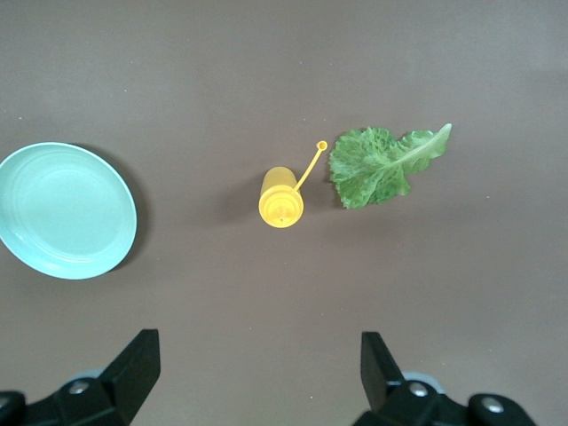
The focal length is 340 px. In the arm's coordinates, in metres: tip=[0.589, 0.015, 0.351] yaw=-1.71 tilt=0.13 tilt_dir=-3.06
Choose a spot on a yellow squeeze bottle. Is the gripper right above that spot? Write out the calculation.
Yellow squeeze bottle: pixel (280, 203)
Spot straight below the gripper: (268, 223)
Gap right in the image ≈ 0.013 m
Gap up in the image ≈ 0.021 m
Image right, in the arm's axes = (cos(yaw), sin(yaw)) = (cos(-1.71), sin(-1.71)) = (-0.139, -0.990)
Image up, in the arm's axes = (-sin(yaw), cos(yaw)) = (0.990, -0.139)
Move = gap right * image right + gap up * image up = 0.013 * (-0.139, -0.990) + 0.021 * (0.990, -0.139) = (0.019, -0.016) m
Goal = tip + move = (0.589, 0.015) + (0.019, -0.016) = (0.608, -0.001) m
Length of the move = sqrt(0.019^2 + (-0.016)^2) = 0.025 m
Lined up (within 0.02 m)? 0.025 >= 0.02, so no
